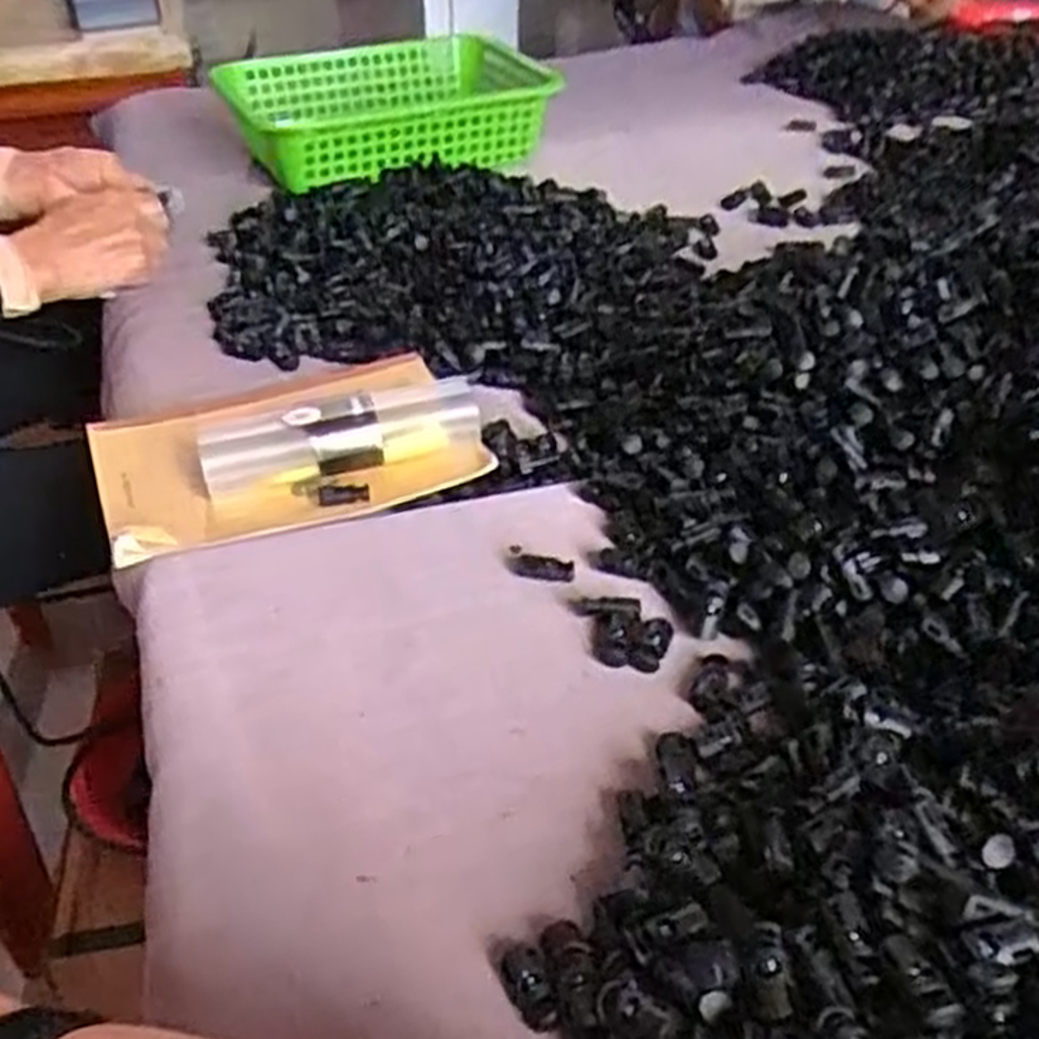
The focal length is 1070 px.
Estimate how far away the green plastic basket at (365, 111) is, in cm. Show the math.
Edge pixels: (237, 125), (563, 87)
Actual size ≈ 32.3 cm
Apparent size = sqrt((563 - 237)^2 + (125 - 87)^2) = 328 px
Distance from the camera = focal length * actual size / apparent size = 1070 * 32.3 / 328 = 105.4 cm
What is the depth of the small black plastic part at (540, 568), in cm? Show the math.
Edge pixels: (506, 562), (574, 573)
Actual size ≈ 3.4 cm
Apparent size = sqrt((574 - 506)^2 + (573 - 562)^2) = 69 px
Distance from the camera = focal length * actual size / apparent size = 1070 * 3.4 / 69 = 52.7 cm
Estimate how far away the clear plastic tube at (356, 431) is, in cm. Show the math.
Edge pixels: (200, 468), (477, 402)
Actual size ≈ 16.1 cm
Apparent size = sqrt((477 - 200)^2 + (468 - 402)^2) = 285 px
Distance from the camera = focal length * actual size / apparent size = 1070 * 16.1 / 285 = 60.4 cm
